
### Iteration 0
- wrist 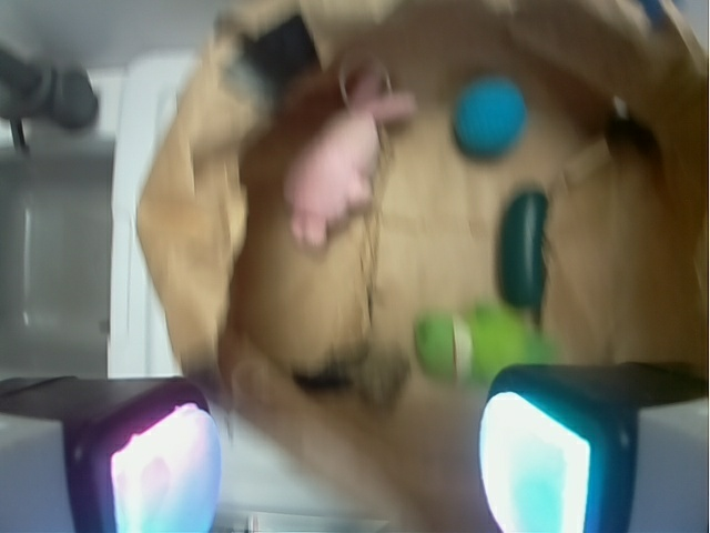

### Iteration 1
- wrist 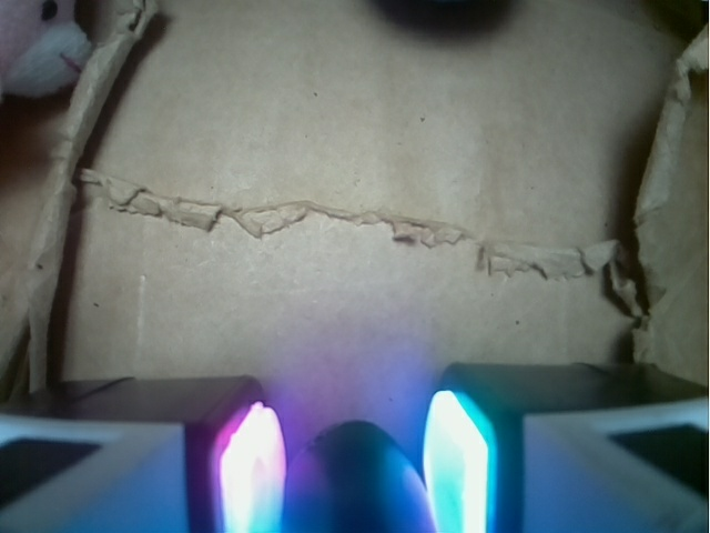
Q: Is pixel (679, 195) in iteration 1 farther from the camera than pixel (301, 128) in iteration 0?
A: Nope.
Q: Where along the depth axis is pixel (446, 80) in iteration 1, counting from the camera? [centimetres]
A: 7.5 centimeters.
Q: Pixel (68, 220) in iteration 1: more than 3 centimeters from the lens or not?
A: Yep.
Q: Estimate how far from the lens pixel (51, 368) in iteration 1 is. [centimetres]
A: 6.2 centimeters.
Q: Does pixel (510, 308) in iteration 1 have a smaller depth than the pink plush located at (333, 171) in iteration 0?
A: Yep.
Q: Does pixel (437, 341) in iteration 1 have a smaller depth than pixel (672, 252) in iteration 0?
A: Yep.
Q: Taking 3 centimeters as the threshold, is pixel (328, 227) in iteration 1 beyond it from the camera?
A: Yep.
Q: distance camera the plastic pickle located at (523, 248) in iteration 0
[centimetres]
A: 20.6 centimeters.
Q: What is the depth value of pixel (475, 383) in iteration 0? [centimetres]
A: 21.0 centimeters.
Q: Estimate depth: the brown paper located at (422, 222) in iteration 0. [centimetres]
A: 22.8 centimeters.
